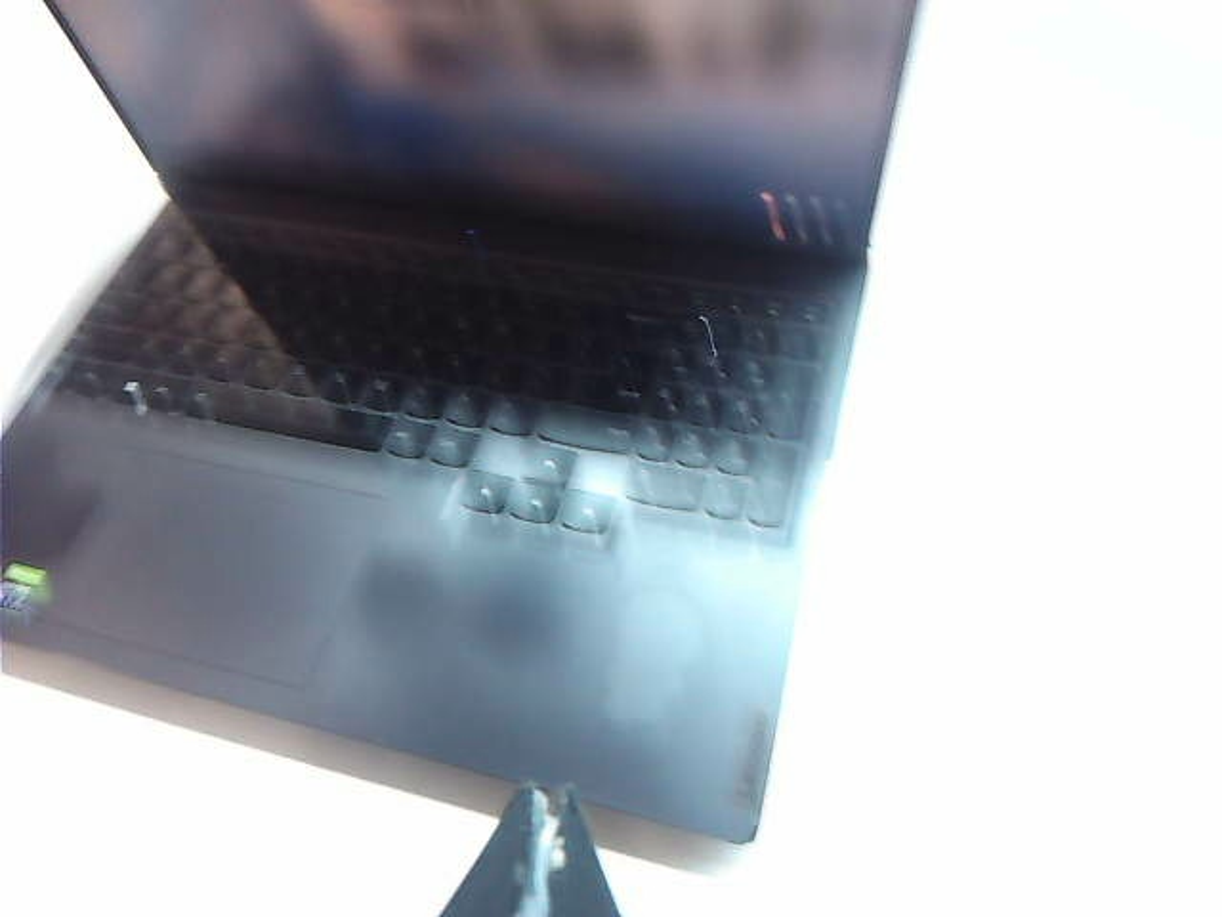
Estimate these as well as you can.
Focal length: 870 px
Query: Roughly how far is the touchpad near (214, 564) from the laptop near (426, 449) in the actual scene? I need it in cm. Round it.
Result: Just about 9 centimetres.
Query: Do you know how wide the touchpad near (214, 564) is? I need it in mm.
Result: 78 millimetres, roughly.
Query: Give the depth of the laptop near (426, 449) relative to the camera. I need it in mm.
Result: 348 millimetres or so.
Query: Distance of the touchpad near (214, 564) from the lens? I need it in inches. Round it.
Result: 13 inches from the camera.
